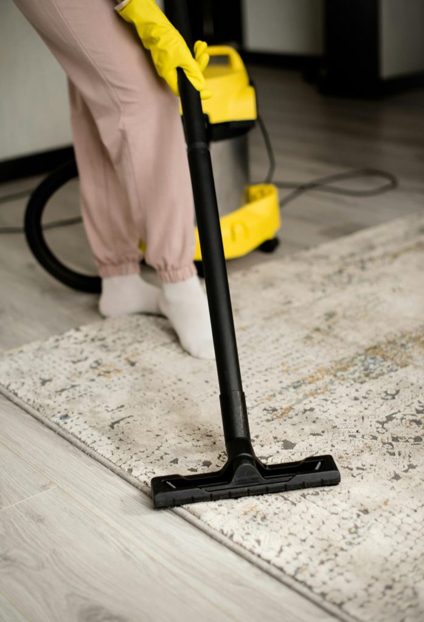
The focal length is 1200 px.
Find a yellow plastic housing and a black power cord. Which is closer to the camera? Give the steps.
Yellow plastic housing: at (248, 223), depth ≈ 268.5 cm
Black power cord: at (325, 180), depth ≈ 334.8 cm
Compare the depths: 268.5 < 334.8
Closer: yellow plastic housing
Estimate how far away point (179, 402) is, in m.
2.134
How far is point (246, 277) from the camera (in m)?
2.621
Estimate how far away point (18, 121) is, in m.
3.667
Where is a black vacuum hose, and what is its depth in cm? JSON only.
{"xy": [39, 233], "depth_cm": 256.0}
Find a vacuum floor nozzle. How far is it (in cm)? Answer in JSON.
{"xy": [244, 480], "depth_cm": 187.6}
